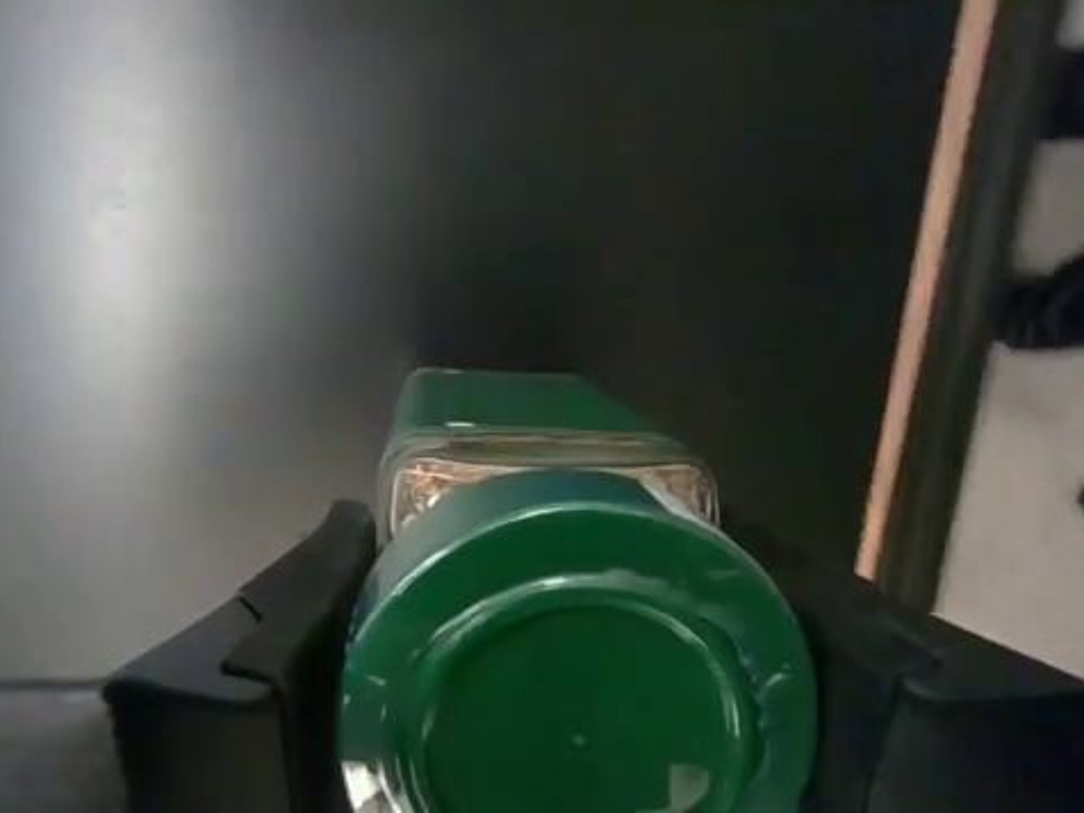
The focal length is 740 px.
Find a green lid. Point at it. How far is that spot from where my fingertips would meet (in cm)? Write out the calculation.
Where the fingertips would meet: pixel (528, 538), depth ≈ 11.0 cm
Green lid: pixel (577, 677), depth ≈ 6.4 cm
Ahead = object depth − fingertip depth = 6.4 − 11.0 = -4.6 cm
Right of the fingertips ≈ 0.0 cm
Down from the fingertips ≈ 0.4 cm
Distance = √(ahead² + right² + down²) = √((-4.6)² + 0.0² + 0.4²) = 4.6 cm
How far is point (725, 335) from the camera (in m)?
0.188
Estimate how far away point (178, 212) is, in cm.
16.4
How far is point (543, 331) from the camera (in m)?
0.181
